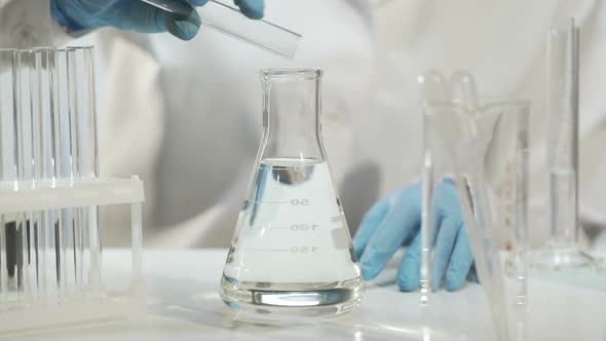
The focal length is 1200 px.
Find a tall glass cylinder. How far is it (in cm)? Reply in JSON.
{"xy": [563, 153], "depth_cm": 97.6}
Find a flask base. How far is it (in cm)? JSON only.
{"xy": [291, 299], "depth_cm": 68.6}
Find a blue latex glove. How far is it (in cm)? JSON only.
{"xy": [406, 231], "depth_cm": 84.2}
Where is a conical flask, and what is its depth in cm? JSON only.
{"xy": [291, 215], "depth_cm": 70.3}
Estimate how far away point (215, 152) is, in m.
1.194
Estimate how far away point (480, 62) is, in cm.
119.4
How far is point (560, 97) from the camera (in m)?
0.960
